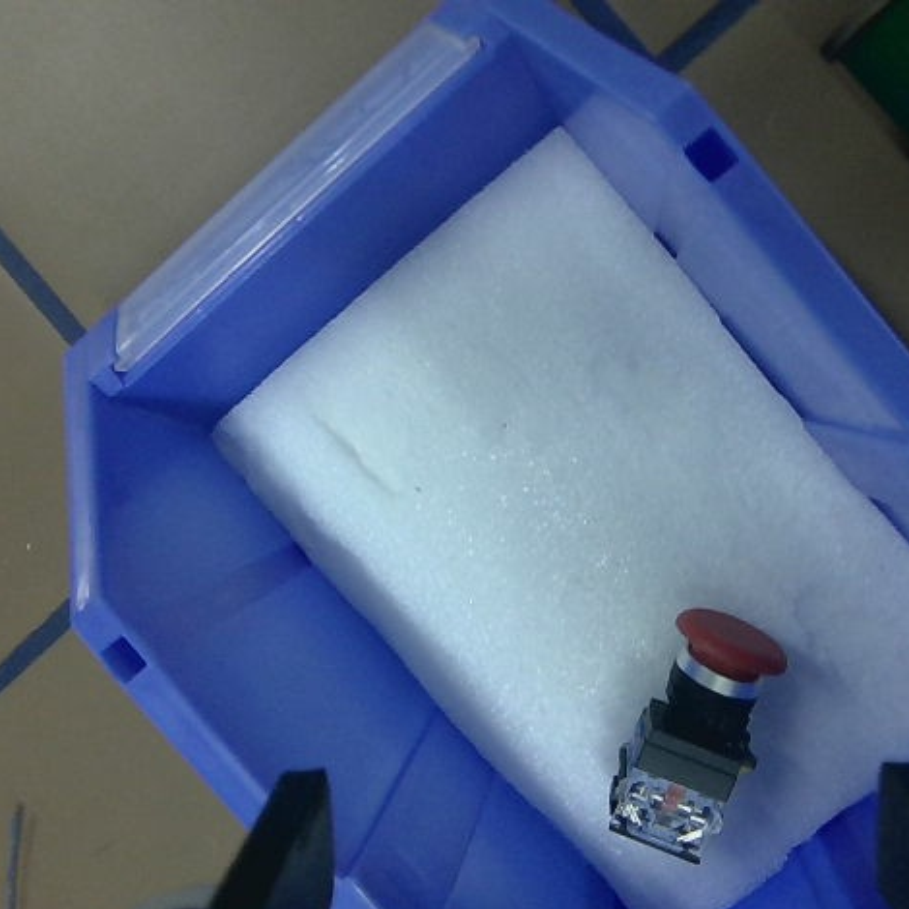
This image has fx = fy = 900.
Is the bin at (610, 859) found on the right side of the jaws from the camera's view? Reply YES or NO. YES
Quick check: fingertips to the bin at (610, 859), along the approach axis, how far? About 160 millimetres
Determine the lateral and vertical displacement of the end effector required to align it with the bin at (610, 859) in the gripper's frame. Right 17 millimetres / down 106 millimetres
